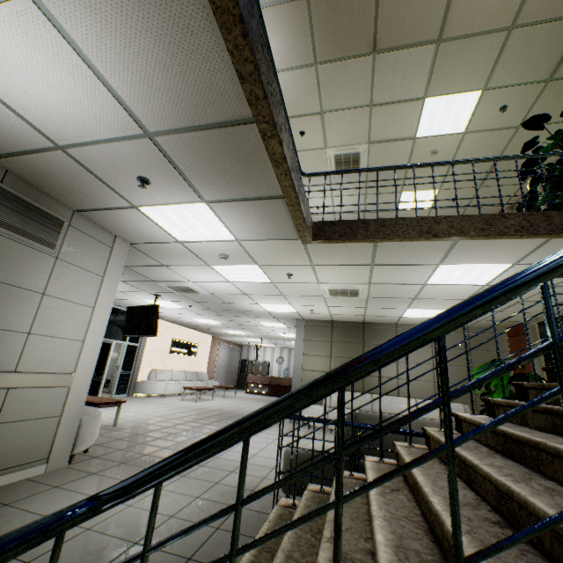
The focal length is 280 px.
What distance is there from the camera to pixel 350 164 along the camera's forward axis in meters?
7.32

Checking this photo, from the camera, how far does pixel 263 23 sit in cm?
256

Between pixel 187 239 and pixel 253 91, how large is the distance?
2.91m

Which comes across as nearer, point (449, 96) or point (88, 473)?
point (88, 473)

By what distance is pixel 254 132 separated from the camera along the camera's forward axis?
2301 millimetres

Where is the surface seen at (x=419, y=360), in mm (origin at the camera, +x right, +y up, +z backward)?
(4161, -2380, -8508)

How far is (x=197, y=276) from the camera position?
6.20 m

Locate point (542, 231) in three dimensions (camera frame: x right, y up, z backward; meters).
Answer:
(2.96, 0.56, -3.20)

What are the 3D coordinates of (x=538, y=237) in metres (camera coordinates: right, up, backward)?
(2.98, 0.50, -3.26)

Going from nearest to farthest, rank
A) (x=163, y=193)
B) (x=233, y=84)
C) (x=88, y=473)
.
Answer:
1. (x=233, y=84)
2. (x=163, y=193)
3. (x=88, y=473)

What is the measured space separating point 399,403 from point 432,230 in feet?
20.9

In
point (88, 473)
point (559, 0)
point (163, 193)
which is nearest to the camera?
point (163, 193)

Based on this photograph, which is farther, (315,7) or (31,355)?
(315,7)

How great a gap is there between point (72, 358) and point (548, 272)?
4873 mm

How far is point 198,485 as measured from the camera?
3586 mm

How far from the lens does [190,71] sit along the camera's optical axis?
6.15ft

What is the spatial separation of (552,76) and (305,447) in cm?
732

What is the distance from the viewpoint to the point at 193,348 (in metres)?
15.6

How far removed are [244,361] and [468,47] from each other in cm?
2043

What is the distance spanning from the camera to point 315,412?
800cm

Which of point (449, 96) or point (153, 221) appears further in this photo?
point (449, 96)

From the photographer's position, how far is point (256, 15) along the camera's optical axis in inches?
66.1

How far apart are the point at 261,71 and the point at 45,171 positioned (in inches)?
109
